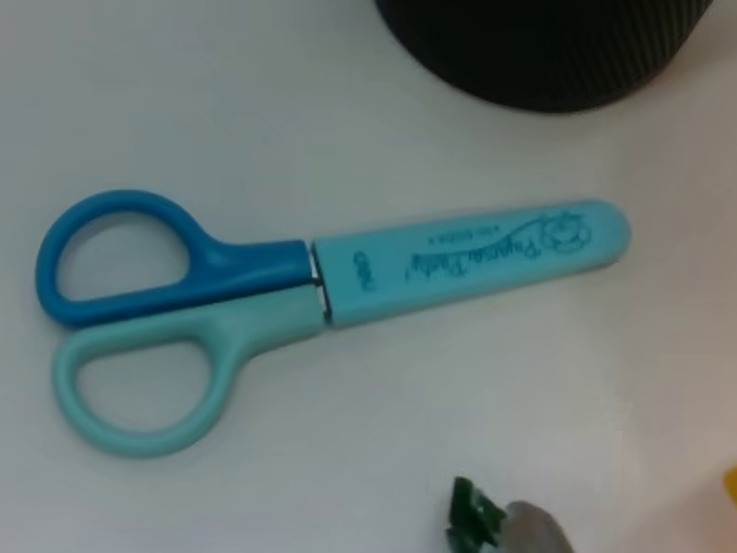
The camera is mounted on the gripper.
Input: Compared with point (391, 479), is point (712, 31) farther from the camera? Return a boolean.
Output: True
Input: Depth of point (447, 145) from the viewer?
Output: Roughly 9.7 inches.
Input: Depth reading at point (119, 413)?
Output: Roughly 8.4 inches.
Input: Distance, point (712, 31) to point (447, 145)?
Output: Roughly 2.9 inches.
